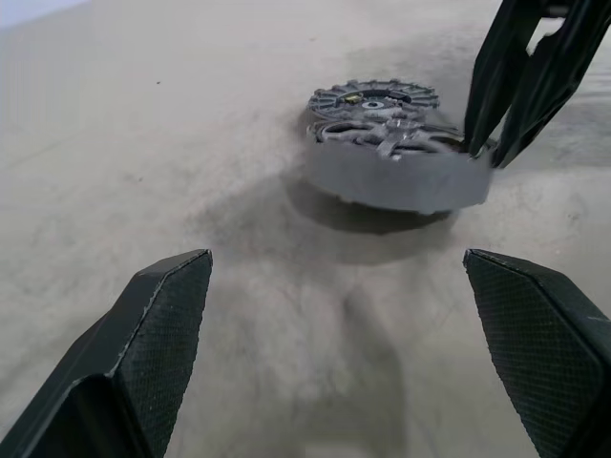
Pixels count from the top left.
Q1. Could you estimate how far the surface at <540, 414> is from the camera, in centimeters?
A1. 7 centimeters

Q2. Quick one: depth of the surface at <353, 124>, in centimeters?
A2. 17 centimeters

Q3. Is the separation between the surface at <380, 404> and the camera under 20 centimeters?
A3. yes

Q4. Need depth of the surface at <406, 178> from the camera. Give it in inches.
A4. 5 inches

